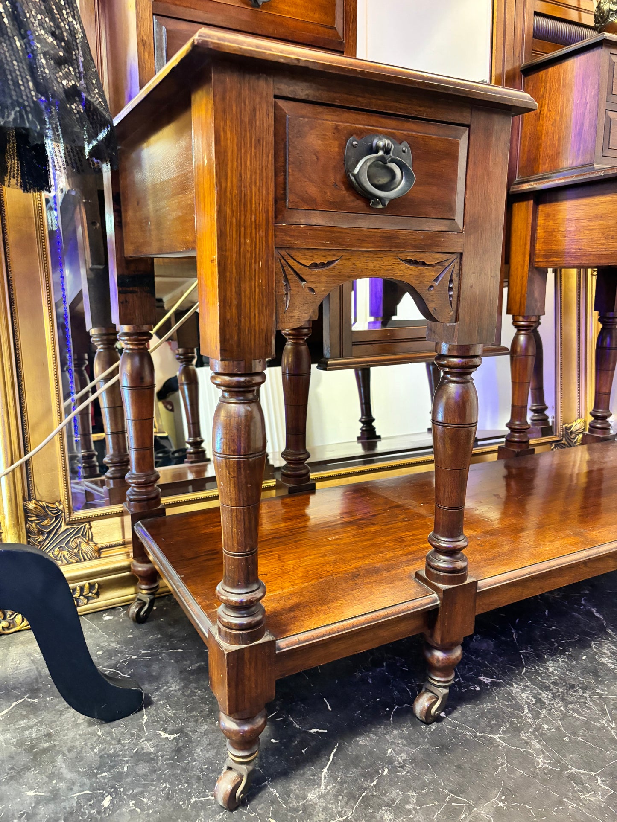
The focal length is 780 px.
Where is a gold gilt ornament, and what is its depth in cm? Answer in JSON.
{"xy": [58, 533], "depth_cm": 126.7}
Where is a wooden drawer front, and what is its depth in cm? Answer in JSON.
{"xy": [332, 187], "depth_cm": 85.2}
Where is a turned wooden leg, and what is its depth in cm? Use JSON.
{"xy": [241, 584], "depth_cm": 86.1}
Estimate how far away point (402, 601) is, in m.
0.974
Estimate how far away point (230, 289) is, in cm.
80.5
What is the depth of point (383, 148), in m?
0.852
